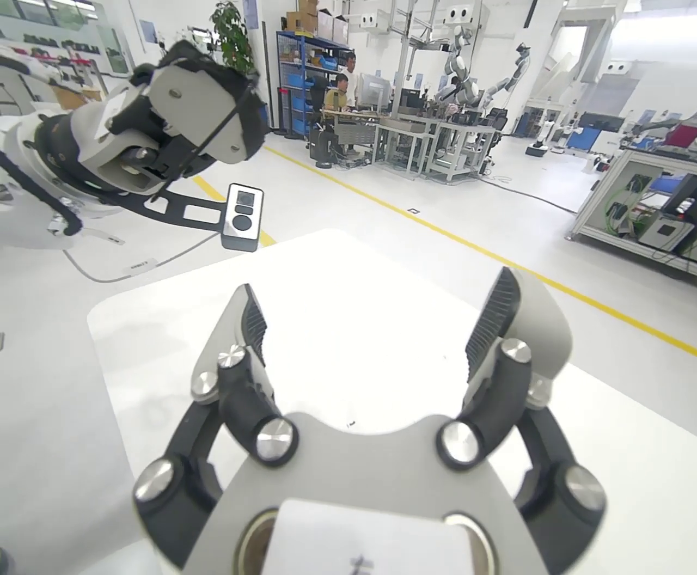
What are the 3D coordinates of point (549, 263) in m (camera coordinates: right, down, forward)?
(1.696, -0.054, 2.282)

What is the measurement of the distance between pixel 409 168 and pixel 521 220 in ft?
5.873

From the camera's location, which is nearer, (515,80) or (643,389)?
(643,389)

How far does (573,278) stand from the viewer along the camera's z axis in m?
2.117

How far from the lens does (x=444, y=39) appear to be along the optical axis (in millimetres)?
3577

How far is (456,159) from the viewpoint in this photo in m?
3.675

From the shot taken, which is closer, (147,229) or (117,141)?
(117,141)

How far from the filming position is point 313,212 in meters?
2.483

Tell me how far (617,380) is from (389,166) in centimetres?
391.6

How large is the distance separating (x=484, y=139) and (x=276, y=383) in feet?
15.892

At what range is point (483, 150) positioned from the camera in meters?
4.086

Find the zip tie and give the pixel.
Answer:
(208, 142)

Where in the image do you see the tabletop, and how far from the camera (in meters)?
(352, 283), 0.605 meters

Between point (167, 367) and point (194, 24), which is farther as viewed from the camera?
point (194, 24)

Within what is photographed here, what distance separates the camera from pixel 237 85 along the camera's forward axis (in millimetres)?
142

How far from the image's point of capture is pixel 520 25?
4.589m

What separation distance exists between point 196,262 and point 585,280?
308.2 cm

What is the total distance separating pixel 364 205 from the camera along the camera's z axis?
278.4 centimetres

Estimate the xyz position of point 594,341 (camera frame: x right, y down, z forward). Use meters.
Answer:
(1.460, 0.467, 1.571)
